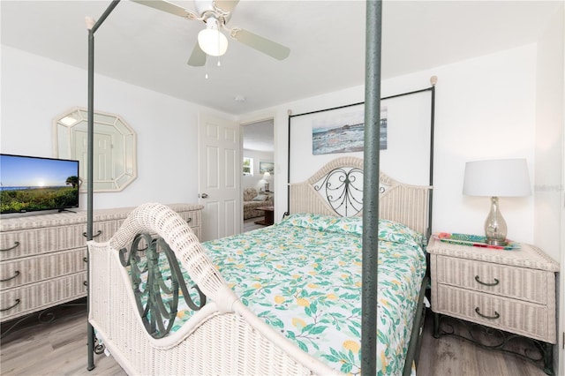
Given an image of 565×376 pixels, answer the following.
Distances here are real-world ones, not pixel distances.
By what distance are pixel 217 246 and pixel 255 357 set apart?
143 centimetres

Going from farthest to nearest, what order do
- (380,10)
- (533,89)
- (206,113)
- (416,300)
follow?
(206,113)
(533,89)
(416,300)
(380,10)

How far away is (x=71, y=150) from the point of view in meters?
2.49

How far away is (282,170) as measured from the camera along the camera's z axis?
12.0 feet

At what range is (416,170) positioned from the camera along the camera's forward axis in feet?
8.49

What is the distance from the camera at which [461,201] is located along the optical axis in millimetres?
2355

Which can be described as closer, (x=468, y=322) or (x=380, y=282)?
(x=380, y=282)

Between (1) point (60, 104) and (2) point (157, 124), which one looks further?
(2) point (157, 124)

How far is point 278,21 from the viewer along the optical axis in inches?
70.4

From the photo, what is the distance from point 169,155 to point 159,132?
0.32 metres

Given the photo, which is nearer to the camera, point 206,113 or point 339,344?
point 339,344

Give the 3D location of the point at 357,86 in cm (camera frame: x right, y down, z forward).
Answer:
(90, -124, 299)

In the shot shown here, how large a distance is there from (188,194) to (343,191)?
2.18 meters

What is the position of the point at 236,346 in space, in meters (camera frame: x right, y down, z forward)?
(-0.13, 0.44, 0.69)

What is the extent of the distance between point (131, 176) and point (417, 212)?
322 centimetres

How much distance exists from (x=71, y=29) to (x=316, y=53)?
6.48 feet

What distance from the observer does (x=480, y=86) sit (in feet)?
7.46

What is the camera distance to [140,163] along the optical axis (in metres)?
3.05

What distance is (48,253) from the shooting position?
1.99 meters

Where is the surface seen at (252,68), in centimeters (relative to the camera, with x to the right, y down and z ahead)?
(-30, -122, 251)

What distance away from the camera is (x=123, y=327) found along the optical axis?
1.19 m

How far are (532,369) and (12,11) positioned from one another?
14.0 feet

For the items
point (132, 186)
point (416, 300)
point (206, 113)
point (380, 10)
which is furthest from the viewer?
point (206, 113)
